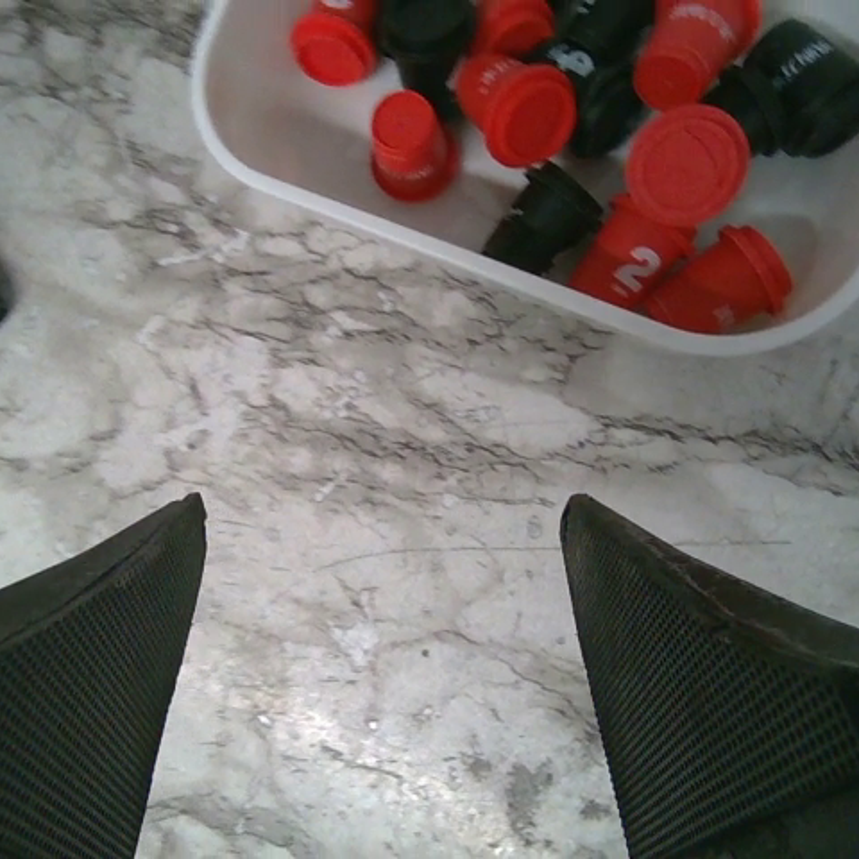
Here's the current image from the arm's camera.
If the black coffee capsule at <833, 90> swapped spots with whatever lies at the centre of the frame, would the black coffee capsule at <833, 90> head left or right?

Left.

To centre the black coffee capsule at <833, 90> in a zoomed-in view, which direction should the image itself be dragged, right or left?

Left.

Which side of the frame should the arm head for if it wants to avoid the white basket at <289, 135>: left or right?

Right.

